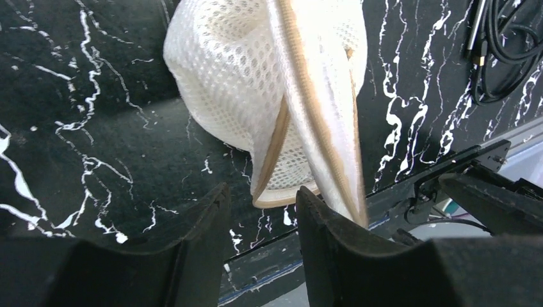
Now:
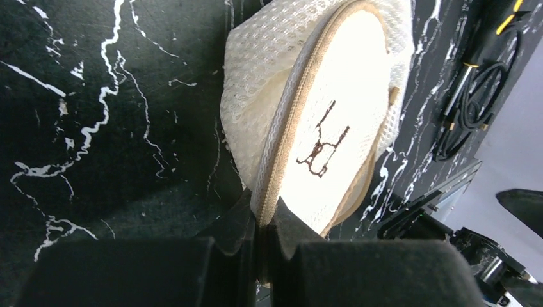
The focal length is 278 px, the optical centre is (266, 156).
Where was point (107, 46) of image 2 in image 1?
[85, 45]
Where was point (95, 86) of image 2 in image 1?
[85, 71]
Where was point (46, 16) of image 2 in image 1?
[47, 34]
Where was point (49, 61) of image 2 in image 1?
[56, 60]
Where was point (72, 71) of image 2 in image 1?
[69, 64]
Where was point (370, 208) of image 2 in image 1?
[388, 158]
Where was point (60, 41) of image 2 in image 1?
[58, 47]
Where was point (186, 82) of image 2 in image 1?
[144, 59]
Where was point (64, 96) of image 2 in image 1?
[70, 79]
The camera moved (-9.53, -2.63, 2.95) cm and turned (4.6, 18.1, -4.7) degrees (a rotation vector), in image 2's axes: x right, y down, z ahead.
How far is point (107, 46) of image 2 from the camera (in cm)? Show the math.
Same point in image 1: (85, 45)
Lens distortion: small
With the camera's turn undone = (85, 45) rotated by (-4.6, -18.1, 4.7) degrees = (-54, 17)
Parallax in x = -54 − 107 = -161 px
Pixels from centre = -54 − 266 = -320 px
Depth = (focal length × move right − pixels from centre × move ahead) ÷ parallax = (278 × (-9.53) − (-320) × 2.95) ÷ (-161) = (-2649.34 − (-944)) ÷ (-161) = -1705.34 ÷ (-161) = 10.6 cm
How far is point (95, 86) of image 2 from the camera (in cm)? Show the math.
Same point in image 1: (85, 71)
Lens distortion: small
With the camera's turn undone = (85, 71) rotated by (-4.6, -18.1, 4.7) degrees = (-60, 49)
Parallax in x = -60 − 95 = -155 px
Pixels from centre = -60 − 266 = -326 px
Depth = (focal length × move right − pixels from centre × move ahead) ÷ parallax = (278 × (-9.53) − (-326) × 2.95) ÷ (-155) = (-2649.34 − (-961.7)) ÷ (-155) = -1687.64 ÷ (-155) = 10.9 cm
